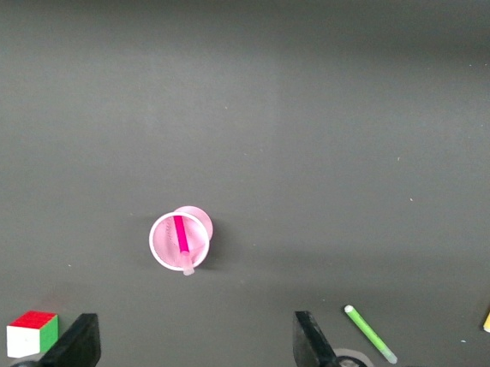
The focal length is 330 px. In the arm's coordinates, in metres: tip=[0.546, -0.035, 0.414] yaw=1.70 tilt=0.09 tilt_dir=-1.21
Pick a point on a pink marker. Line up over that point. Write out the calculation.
Pink marker: pixel (184, 248)
Spot straight below the gripper: (235, 217)
Error right in the image ≈ -0.075 m
Error up in the image ≈ -0.037 m
Image right, in the arm's axes = (cos(yaw), sin(yaw)) = (cos(1.70), sin(1.70)) = (-0.129, 0.992)
Image up, in the arm's axes = (-sin(yaw), cos(yaw)) = (-0.992, -0.129)
Move = error right * image right + error up * image up = -0.075 * (-0.129, 0.992) + (-0.037) * (-0.992, -0.129) = (0.046, -0.070) m
Goal = tip + move = (0.546, -0.035) + (0.046, -0.070) = (0.592, -0.105) m
Distance to move = sqrt(0.046^2 + (-0.070)^2) = 0.084 m
Already lined up (within 0.02 m)? 0.084 >= 0.02, so no
